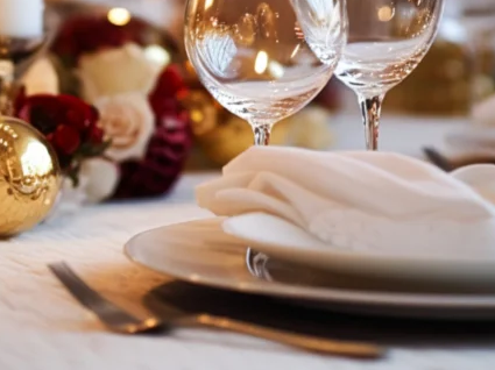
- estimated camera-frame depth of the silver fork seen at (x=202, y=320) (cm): 104.8
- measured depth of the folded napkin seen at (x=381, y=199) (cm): 109.9
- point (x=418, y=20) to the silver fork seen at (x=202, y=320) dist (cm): 26.1
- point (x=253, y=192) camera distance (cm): 112.4
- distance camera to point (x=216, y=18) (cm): 116.4
